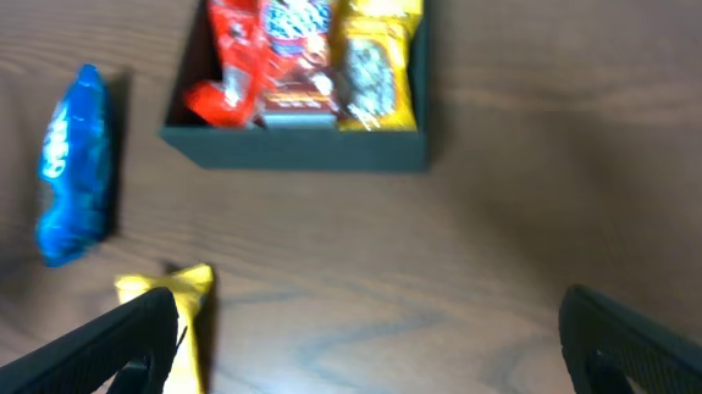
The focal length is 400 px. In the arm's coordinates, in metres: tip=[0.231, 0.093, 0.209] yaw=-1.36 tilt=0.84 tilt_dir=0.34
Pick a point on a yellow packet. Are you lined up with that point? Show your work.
Yellow packet: pixel (184, 290)
Going straight down, the gripper lands at: (403, 333)
Gap right in the image ≈ -0.166 m
Gap up in the image ≈ 0.027 m
Image right, in the arm's axes = (cos(yaw), sin(yaw)) = (cos(-1.36), sin(-1.36)) = (0.209, -0.978)
Image up, in the arm's axes = (-sin(yaw), cos(yaw)) = (0.978, 0.209)
Move = gap right × image right + gap up × image up = -0.166 × (0.209, -0.978) + 0.027 × (0.978, 0.209) = (-0.008, 0.168) m
Goal = tip + move = (0.231, 0.093) + (-0.008, 0.168) = (0.223, 0.261) m
Distance to move = √((-0.008)² + 0.168²) = 0.168 m
Lined up (within 0.02 m)? 0.168 ≥ 0.02, so no
